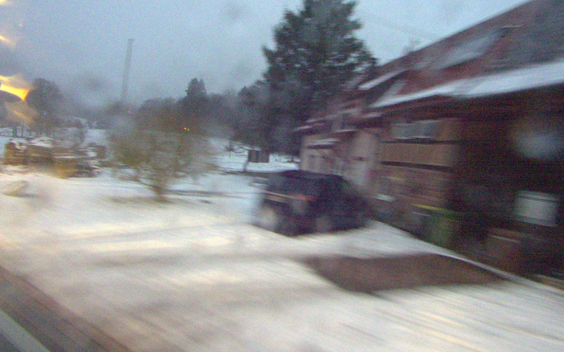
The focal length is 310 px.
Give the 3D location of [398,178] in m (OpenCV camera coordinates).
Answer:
(4.60, 0.09, 12.31)

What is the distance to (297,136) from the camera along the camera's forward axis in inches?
961

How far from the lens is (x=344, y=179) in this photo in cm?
1705

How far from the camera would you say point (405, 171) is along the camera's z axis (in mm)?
12012

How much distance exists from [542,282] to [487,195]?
296 centimetres

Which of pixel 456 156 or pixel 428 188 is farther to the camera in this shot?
pixel 428 188

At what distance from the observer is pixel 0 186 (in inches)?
394

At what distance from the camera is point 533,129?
7760 mm

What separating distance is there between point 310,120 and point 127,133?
17.3 meters

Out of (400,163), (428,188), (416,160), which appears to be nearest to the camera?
(428,188)

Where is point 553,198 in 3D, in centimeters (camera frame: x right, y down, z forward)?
(624, 51, 709)

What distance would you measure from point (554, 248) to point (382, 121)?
783 centimetres

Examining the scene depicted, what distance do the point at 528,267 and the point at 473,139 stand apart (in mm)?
3863

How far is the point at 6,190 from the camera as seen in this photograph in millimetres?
8483

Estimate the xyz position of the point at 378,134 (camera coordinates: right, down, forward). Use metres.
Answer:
(4.43, -1.85, 14.36)

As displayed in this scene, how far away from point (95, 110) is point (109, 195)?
234 inches

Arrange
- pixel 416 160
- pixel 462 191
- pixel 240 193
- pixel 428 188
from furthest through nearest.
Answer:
pixel 240 193 → pixel 416 160 → pixel 428 188 → pixel 462 191

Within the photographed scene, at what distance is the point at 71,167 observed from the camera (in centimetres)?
1422

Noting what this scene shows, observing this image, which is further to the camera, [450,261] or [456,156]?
[456,156]

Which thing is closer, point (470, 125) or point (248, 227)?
point (248, 227)

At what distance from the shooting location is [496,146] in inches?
338

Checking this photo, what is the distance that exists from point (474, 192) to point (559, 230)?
236cm

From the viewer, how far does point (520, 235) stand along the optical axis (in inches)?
285
